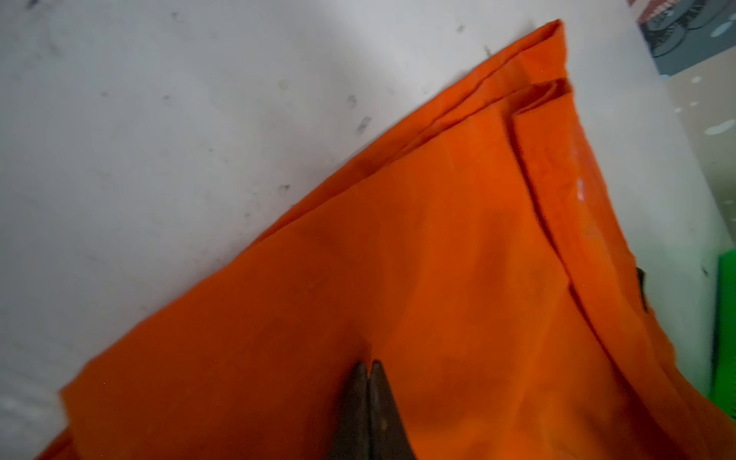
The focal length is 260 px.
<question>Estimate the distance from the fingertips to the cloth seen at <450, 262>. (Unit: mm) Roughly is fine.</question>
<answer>59 mm</answer>
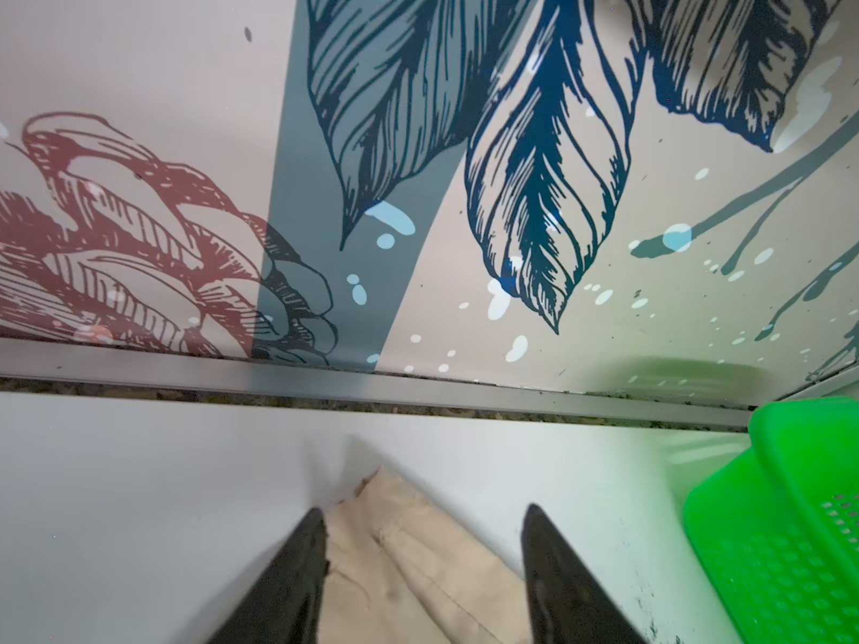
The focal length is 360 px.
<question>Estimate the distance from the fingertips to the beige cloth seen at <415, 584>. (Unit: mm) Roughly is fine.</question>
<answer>126 mm</answer>
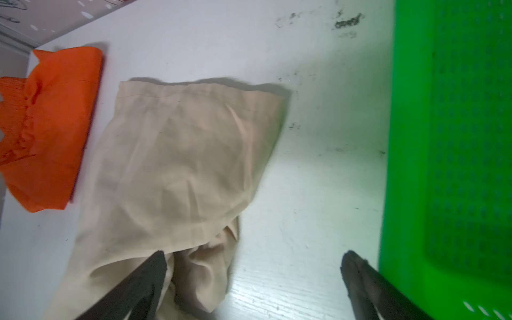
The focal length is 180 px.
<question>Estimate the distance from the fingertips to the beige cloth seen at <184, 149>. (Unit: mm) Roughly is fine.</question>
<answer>128 mm</answer>
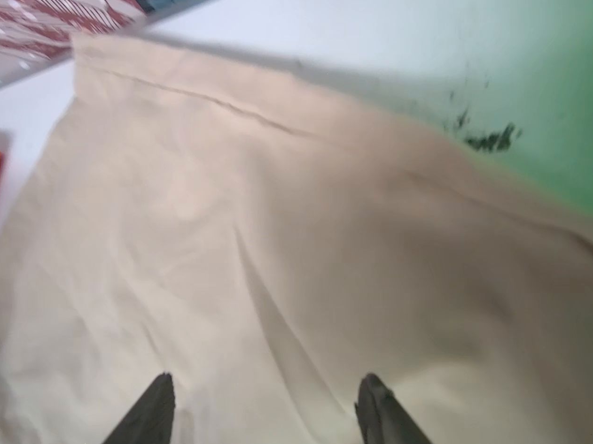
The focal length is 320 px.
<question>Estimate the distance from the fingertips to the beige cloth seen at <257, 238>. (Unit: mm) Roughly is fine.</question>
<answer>96 mm</answer>
